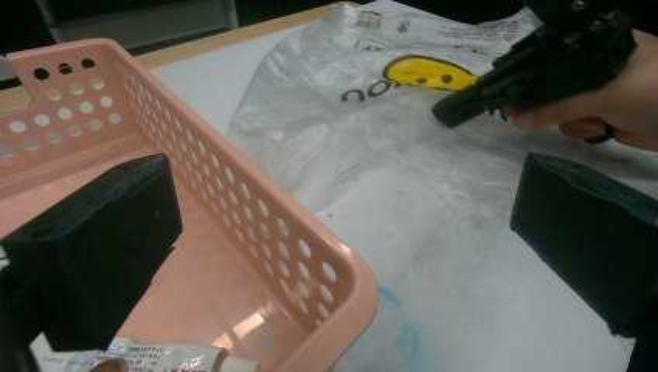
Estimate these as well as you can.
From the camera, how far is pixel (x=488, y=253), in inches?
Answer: 9 inches
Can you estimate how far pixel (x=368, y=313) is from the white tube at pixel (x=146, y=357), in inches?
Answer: 5 inches
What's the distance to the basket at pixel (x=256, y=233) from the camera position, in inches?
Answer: 7 inches
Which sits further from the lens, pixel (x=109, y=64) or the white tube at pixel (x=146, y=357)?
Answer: pixel (x=109, y=64)
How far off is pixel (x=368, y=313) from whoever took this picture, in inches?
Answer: 4 inches
